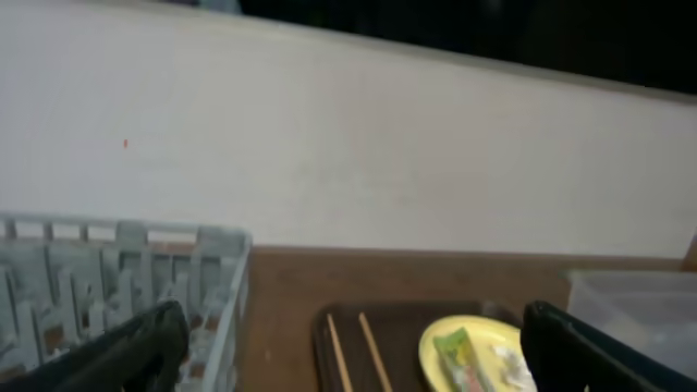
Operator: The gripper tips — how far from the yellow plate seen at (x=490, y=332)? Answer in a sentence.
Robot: The gap from the gripper tips to the yellow plate is around 0.445 m.
